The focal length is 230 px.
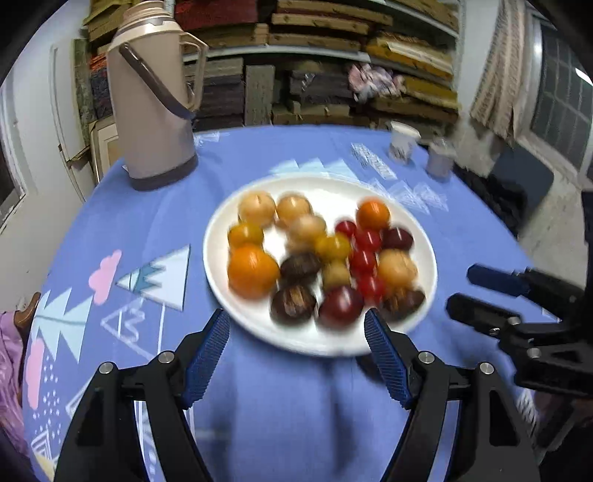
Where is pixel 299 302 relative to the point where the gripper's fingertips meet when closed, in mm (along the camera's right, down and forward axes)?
(2, 7, 59)

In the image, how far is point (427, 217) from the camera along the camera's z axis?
0.338 metres

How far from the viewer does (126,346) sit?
0.170m

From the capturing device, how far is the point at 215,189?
358 mm

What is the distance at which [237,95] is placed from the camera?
1.063m

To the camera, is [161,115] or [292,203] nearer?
[292,203]

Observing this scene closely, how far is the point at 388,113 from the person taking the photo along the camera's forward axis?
1.167m

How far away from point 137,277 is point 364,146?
0.566 metres

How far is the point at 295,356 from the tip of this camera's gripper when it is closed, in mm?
80

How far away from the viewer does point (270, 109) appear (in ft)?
3.872

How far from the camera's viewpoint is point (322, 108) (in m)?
1.183

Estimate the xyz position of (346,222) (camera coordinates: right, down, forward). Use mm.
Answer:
(58, -35, 263)

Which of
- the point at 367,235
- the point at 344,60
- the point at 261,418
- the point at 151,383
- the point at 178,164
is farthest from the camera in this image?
the point at 344,60

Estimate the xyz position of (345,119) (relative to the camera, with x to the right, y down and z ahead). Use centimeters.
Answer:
(30.3, -83.7, 124.5)

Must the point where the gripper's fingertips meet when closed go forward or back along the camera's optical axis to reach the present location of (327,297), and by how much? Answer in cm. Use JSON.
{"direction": "forward", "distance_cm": 5.3}

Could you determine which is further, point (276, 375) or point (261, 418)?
point (276, 375)

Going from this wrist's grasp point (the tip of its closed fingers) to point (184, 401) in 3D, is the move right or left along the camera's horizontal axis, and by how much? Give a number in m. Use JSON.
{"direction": "left", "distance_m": 0.038}

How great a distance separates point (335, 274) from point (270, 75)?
4.365ft

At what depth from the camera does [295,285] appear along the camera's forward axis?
0.668 ft

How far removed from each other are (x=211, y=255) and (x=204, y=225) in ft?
0.321

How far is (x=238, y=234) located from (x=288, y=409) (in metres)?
0.172

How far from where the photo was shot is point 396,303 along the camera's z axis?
180 millimetres

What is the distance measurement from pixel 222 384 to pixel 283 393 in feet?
0.170

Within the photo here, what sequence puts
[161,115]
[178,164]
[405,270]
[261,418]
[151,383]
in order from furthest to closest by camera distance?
1. [178,164]
2. [161,115]
3. [405,270]
4. [261,418]
5. [151,383]

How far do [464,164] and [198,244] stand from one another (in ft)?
6.031

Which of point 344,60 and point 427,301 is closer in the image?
point 427,301

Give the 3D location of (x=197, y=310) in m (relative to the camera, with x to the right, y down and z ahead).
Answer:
(-0.101, 0.059, 0.210)
